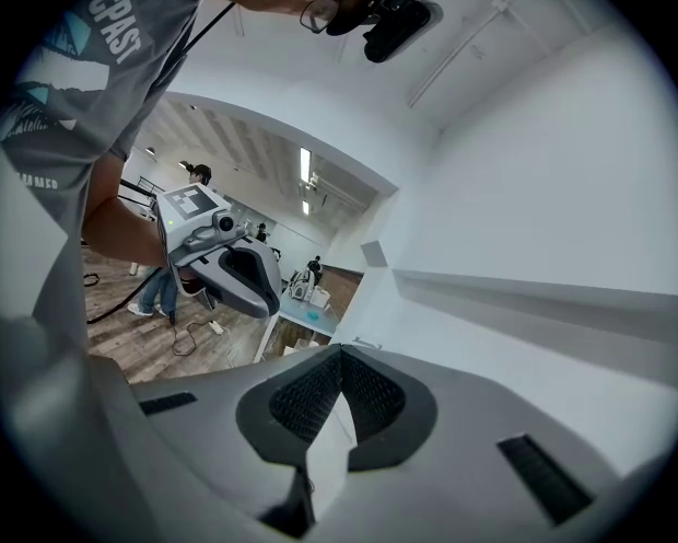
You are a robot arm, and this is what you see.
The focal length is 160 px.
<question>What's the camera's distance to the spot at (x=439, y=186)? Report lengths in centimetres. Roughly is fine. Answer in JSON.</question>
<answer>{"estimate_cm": 100}</answer>
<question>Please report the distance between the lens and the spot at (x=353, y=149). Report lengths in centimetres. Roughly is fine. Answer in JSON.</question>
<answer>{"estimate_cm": 112}</answer>
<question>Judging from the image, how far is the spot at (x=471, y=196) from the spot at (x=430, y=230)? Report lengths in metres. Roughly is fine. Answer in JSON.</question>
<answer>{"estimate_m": 0.31}</answer>
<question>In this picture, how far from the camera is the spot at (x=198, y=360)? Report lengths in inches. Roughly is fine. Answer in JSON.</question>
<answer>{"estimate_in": 45}</answer>
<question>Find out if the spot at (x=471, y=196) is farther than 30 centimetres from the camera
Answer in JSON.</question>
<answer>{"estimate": true}</answer>
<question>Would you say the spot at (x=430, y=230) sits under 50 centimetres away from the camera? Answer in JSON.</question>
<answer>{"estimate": false}</answer>
